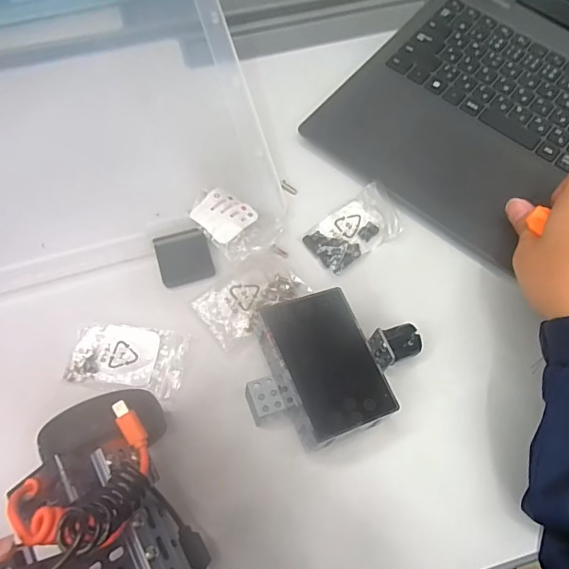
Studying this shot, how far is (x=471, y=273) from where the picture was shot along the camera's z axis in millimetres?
333

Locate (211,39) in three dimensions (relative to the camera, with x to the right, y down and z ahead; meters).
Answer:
(-0.059, -0.204, 0.435)

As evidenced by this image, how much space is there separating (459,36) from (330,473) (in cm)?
38.4

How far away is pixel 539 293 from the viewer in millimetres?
255

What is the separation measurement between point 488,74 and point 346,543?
1.268 ft

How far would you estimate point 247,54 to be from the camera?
16.98 inches

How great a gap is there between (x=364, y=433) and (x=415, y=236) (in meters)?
0.157

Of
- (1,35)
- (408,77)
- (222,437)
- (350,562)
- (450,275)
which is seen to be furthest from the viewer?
(1,35)

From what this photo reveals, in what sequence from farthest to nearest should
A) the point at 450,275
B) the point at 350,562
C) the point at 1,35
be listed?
the point at 1,35 → the point at 450,275 → the point at 350,562

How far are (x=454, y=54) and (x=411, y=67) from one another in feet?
0.130

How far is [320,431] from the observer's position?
0.248m

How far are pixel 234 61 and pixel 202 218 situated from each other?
0.158m

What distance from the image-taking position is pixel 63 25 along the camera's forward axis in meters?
0.462

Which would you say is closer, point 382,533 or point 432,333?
point 382,533

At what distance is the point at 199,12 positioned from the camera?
44.8cm

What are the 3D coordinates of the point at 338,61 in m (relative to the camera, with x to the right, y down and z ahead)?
(0.050, -0.190, 0.428)

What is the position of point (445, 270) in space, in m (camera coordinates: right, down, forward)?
(0.122, -0.009, 0.338)

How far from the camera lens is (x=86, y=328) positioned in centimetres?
33.0

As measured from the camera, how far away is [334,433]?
24.8 cm

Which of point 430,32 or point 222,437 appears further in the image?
point 430,32

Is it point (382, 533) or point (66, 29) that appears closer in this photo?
point (382, 533)

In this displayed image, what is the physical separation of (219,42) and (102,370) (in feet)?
0.955

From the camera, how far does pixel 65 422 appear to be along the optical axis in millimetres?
249
